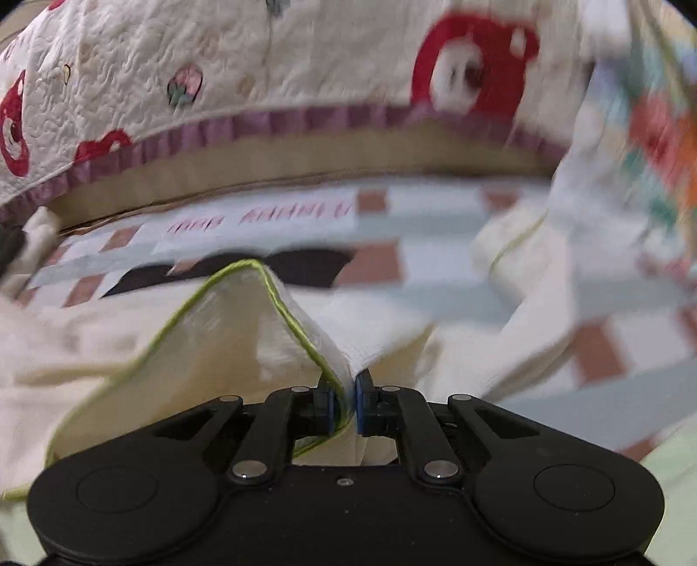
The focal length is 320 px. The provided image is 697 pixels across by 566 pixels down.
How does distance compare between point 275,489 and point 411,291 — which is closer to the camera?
point 275,489

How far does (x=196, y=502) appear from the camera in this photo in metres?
0.043

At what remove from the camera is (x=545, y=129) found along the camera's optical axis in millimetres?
405

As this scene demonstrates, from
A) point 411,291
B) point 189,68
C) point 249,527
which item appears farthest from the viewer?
point 189,68

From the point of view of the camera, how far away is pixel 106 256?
0.434 metres

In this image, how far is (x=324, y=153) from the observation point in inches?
18.86

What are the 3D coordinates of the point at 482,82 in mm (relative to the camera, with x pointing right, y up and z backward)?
(205, 313, -362)

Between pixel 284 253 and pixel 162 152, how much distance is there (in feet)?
1.101

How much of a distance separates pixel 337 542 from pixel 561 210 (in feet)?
1.674

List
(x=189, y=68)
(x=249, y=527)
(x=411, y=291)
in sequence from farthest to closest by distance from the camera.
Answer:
(x=189, y=68)
(x=411, y=291)
(x=249, y=527)

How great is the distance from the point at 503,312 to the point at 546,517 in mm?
264

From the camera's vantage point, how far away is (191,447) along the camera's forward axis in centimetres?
5.9

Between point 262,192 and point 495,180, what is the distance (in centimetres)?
38.9

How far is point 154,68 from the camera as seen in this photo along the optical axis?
0.357 meters

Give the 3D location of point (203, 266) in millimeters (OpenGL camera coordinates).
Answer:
(-171, 38, -373)

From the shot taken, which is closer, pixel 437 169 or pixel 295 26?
pixel 295 26

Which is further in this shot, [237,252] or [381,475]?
[237,252]

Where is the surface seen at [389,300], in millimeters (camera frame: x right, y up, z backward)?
(45, -2, -300)

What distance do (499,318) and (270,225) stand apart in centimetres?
30.7

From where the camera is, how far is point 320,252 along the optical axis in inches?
14.31

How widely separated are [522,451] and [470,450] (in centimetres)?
1.5

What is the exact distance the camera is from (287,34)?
344 millimetres

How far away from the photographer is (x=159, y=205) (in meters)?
0.534
